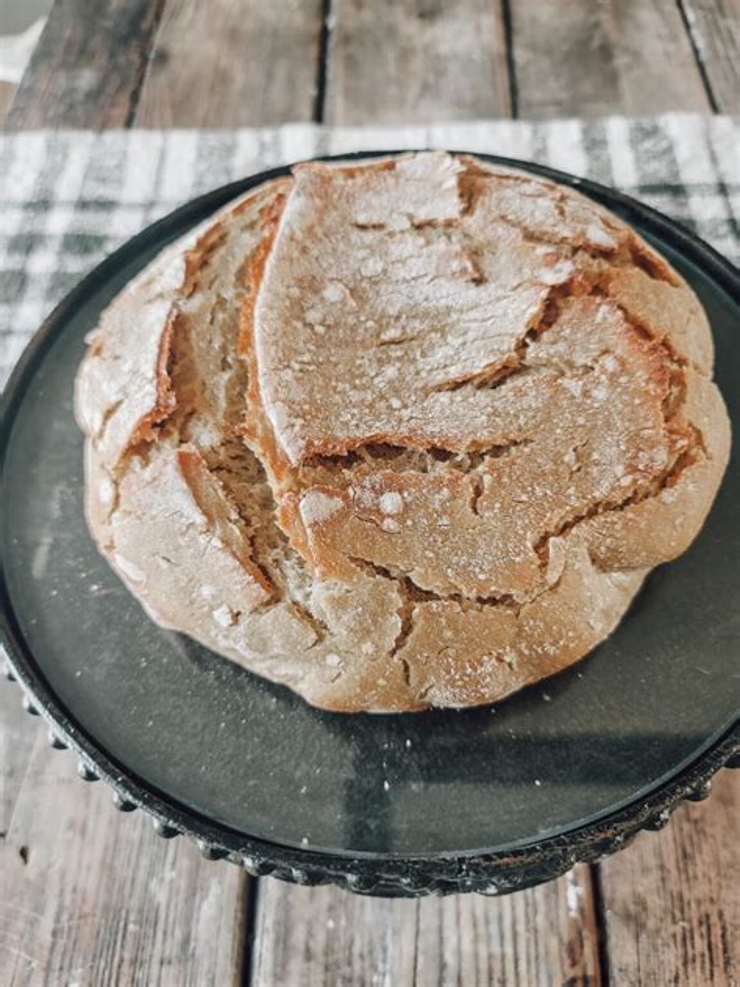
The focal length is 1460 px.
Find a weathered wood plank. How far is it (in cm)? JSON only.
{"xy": [426, 939], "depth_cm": 57.3}
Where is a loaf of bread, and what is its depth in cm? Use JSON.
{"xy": [400, 428], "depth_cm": 51.8}
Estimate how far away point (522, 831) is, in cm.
50.6
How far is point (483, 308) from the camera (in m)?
0.543
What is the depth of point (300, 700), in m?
0.534
